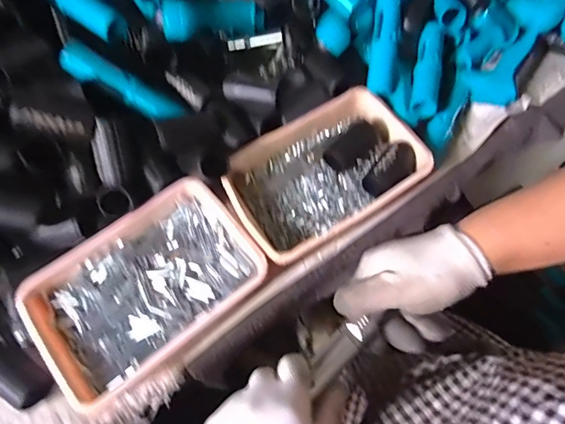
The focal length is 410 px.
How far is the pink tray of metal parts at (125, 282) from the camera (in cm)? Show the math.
Edges: (43, 359), (242, 227)
Real span ≈ 23.0 cm
Apparent span = √((242 - 43)² + (359 - 227)²) = 239 px
Distance = focal length × real span / apparent span = 410 × 23.0 / 239 = 39.5 cm
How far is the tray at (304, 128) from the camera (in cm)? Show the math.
Edges: (242, 224), (406, 124)
Real span ≈ 21.0 cm
Apparent span = √((406 - 242)² + (224 - 124)²) = 192 px
Distance = focal length × real span / apparent span = 410 × 21.0 / 192 = 44.8 cm
